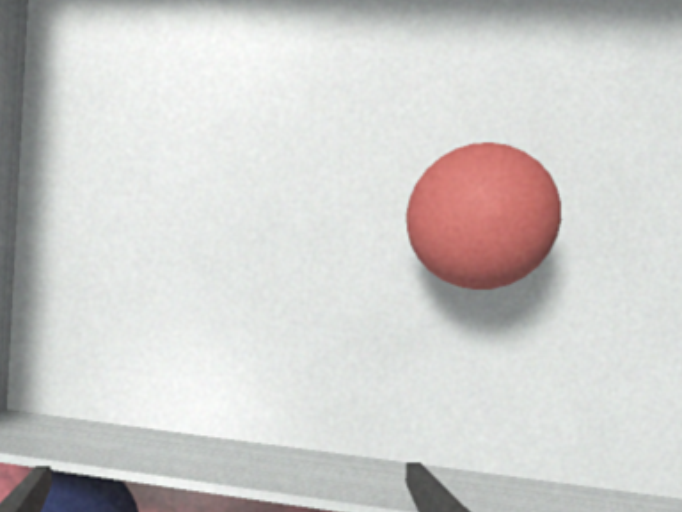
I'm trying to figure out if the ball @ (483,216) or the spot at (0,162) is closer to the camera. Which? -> the ball @ (483,216)
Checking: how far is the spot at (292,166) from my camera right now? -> 22.2 cm
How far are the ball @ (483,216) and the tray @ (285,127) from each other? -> 7.3 cm
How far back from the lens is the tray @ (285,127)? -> 22.2 cm
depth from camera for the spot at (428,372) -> 22.2 cm
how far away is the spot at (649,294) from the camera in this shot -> 22.1 cm
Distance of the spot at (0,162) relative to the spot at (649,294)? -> 20.1 cm
